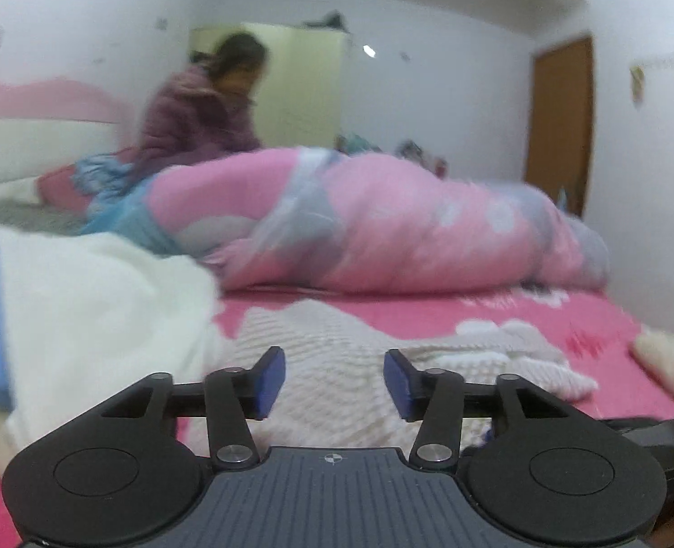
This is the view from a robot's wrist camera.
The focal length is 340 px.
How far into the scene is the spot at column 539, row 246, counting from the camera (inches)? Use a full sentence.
Along the camera's viewing axis, the spot at column 539, row 246 is 30.1 inches out.
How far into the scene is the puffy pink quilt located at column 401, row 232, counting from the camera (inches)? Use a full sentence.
Along the camera's viewing axis, the puffy pink quilt located at column 401, row 232 is 24.6 inches out.
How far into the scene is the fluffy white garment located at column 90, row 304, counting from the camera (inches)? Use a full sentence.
Along the camera's viewing axis, the fluffy white garment located at column 90, row 304 is 13.0 inches out.
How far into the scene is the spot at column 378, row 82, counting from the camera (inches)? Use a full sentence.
Along the camera's viewing axis, the spot at column 378, row 82 is 86.5 inches out.
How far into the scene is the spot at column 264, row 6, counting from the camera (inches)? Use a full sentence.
Along the camera's viewing axis, the spot at column 264, row 6 is 76.4 inches out.
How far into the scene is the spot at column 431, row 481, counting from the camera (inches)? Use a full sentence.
Along the camera's viewing axis, the spot at column 431, row 481 is 2.0 inches out.
